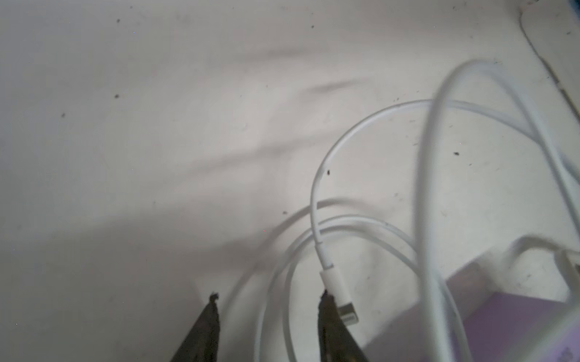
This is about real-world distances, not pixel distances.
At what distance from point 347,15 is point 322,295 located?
170 millimetres

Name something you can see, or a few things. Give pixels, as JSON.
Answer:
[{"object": "small white plug", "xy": [340, 296]}, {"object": "thin white cable", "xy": [372, 118]}]

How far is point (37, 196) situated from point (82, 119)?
34 mm

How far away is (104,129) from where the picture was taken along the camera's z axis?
0.102 metres

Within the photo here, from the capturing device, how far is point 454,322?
14.1 cm

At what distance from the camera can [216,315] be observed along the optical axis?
0.292 ft

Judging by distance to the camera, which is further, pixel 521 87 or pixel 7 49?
pixel 521 87

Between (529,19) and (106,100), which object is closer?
(106,100)

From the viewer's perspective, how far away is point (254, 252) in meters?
0.113

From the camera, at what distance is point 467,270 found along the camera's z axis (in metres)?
0.155

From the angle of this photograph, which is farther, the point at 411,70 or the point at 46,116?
the point at 411,70

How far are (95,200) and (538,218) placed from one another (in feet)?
0.881

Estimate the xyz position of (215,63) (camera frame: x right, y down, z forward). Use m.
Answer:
(-0.041, -0.060, 0.129)

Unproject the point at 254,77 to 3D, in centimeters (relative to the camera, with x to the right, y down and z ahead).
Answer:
(-2.1, -5.5, 13.6)

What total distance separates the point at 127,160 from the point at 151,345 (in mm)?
71

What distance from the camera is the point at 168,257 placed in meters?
0.100

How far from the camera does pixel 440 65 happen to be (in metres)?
0.196

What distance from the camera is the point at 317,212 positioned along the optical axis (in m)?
0.129
